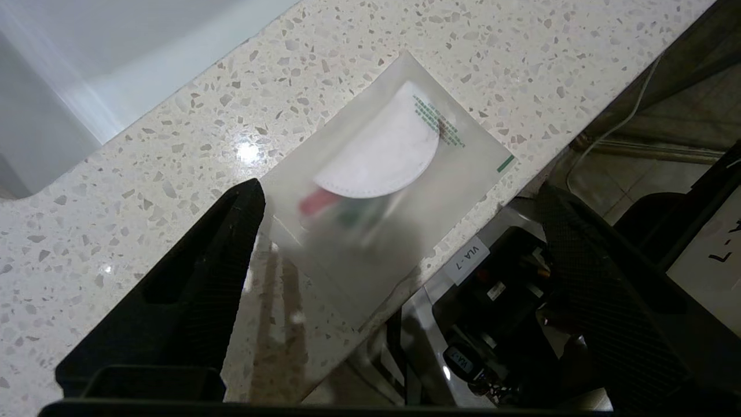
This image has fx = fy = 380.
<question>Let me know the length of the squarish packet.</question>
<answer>99 mm</answer>
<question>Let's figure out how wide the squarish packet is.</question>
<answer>69 mm</answer>
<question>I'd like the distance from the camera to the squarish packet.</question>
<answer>159 mm</answer>
